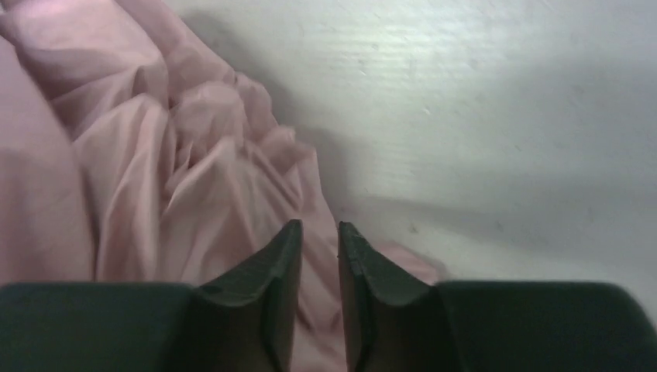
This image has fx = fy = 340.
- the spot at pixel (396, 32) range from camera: 0.169 m.
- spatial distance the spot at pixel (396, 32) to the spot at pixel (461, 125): 0.057 m.
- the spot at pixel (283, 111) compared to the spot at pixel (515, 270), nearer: The spot at pixel (515, 270).
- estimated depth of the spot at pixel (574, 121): 0.145 m.
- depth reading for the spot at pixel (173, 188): 0.162 m.
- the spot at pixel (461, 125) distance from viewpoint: 0.166 m.
